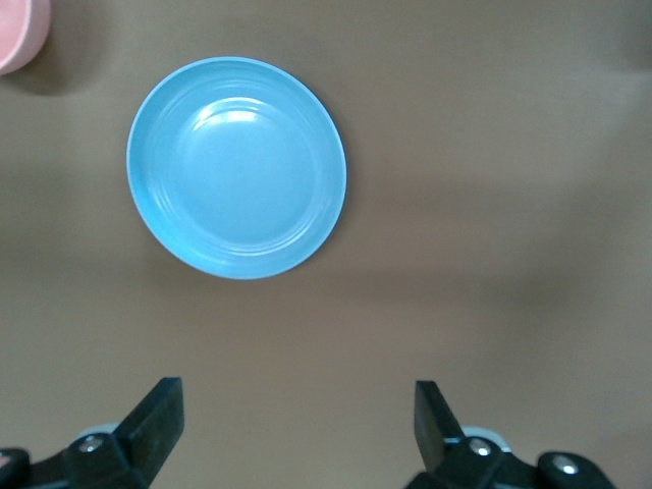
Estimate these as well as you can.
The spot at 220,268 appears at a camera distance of 390 millimeters.
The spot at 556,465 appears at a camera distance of 95 millimeters.
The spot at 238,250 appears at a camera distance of 392 millimeters.
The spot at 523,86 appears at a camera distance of 349 millimeters.
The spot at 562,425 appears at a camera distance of 457 millimeters.
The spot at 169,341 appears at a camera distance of 434 millimeters.
